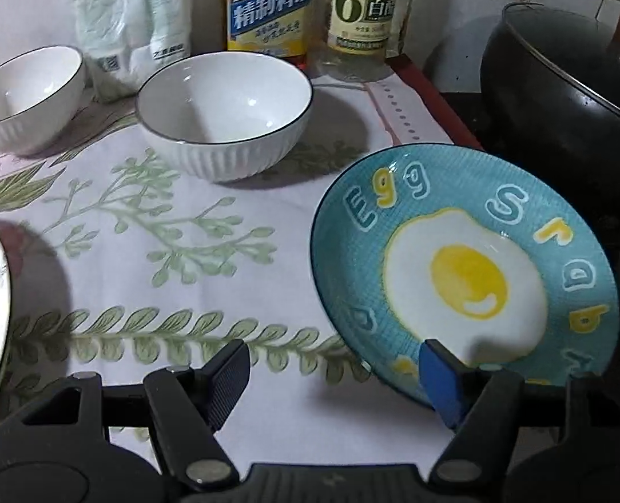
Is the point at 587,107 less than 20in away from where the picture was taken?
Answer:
yes
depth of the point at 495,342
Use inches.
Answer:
8.9in
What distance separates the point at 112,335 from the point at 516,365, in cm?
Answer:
22.5cm
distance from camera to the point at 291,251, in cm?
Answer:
26.0cm
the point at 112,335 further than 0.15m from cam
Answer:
yes
